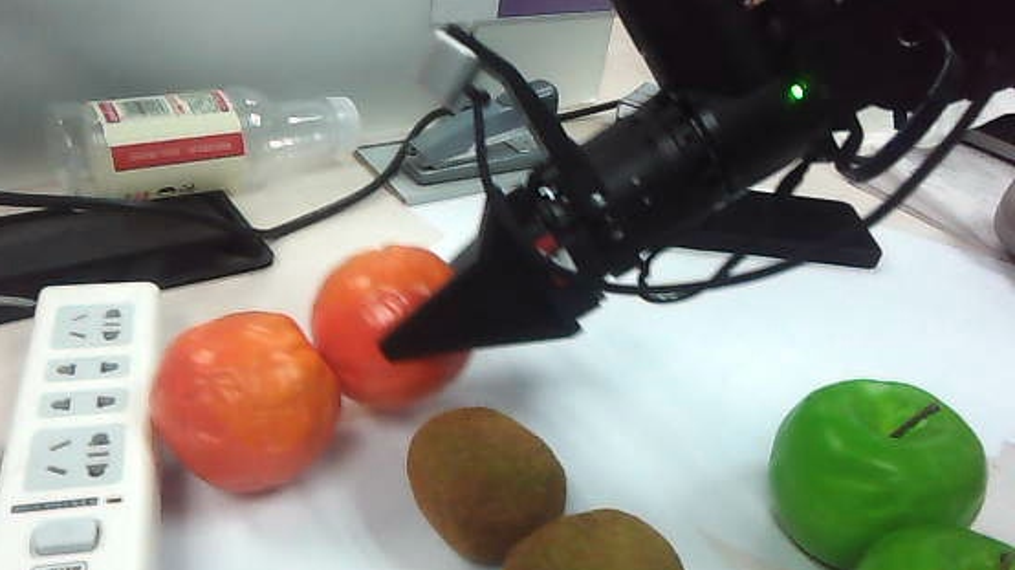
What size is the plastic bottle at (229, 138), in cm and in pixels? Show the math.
Physical span ≈ 20.1 cm
Opposite edges: (51, 156), (358, 126)
Span in pixels = √((358 - 51)² + (156 - 126)²) = 308 px
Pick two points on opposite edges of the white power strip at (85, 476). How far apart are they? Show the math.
Physical span ≈ 5.8 cm
Opposite edges: (2, 463), (155, 487)
Span in pixels = √((155 - 2)² + (487 - 463)²) = 155 px
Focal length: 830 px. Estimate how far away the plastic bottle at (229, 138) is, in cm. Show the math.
Distance = focal length × physical span / span in pixels = 830 × 20.1 / 308 = 54.2 cm
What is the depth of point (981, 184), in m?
0.68
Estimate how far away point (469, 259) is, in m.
0.33
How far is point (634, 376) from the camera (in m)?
0.45
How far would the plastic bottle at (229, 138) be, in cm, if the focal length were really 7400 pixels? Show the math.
Distance = focal length × physical span / span in pixels = 7400 × 20.1 / 308 = 482.9 cm
